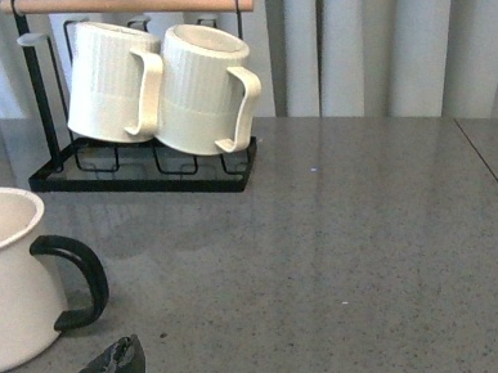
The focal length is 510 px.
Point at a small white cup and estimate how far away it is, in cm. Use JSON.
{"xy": [117, 63], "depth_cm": 45.6}
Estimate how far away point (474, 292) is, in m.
0.376
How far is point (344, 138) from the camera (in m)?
0.670
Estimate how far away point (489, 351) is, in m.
0.322
